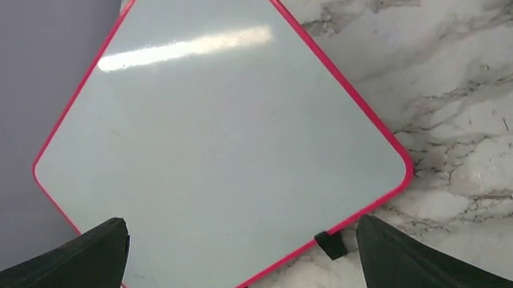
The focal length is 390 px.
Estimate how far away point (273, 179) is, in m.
0.379
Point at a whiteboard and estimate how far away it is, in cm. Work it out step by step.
Pixel: (210, 130)
Edge pixels: (111, 35), (294, 255)
Size in pixels = sqrt((294 - 111)**2 + (255 - 35)**2) = 286 px
True size ~ 29.4 cm
Distance from the camera = focal length * true size / size in pixels = 390 * 29.4 / 286 = 40.1 cm
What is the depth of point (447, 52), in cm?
34.4
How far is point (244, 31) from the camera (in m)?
0.338
